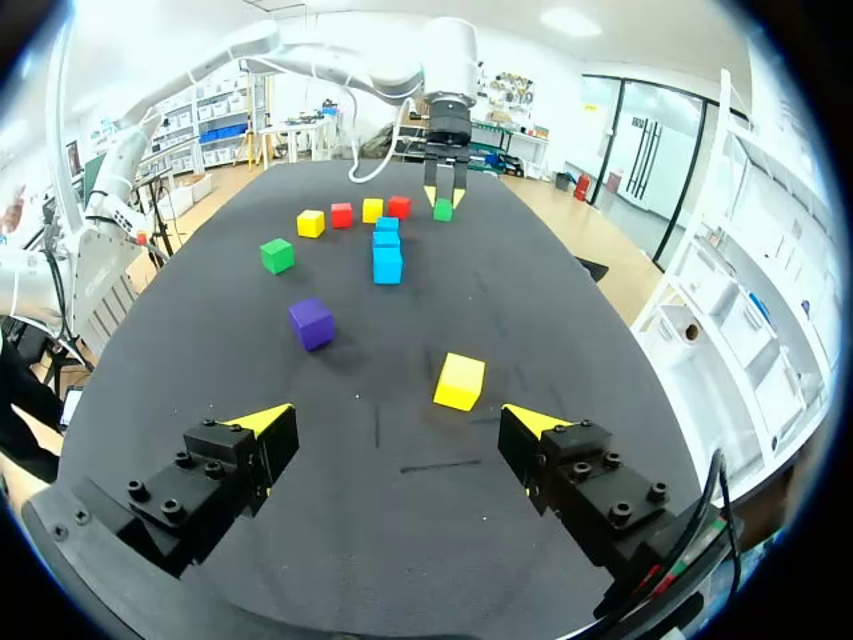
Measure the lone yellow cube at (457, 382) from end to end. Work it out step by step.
Actual size ≈ 3.3 cm
Edge pixels: (438, 377), (482, 389)
Apparent size = √((482 - 438)² + (389 - 377)²) = 46 px
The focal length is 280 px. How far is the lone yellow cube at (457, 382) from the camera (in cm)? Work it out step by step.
Distance from the camera = focal length · actual size / apparent size = 280 · 3.3 / 46 = 20.1 cm
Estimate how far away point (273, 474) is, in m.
0.074
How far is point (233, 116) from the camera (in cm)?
285.8
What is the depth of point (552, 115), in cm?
349.7
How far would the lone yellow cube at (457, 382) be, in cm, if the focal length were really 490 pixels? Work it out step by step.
Distance from the camera = focal length · actual size / apparent size = 490 · 3.3 / 46 = 35.2 cm
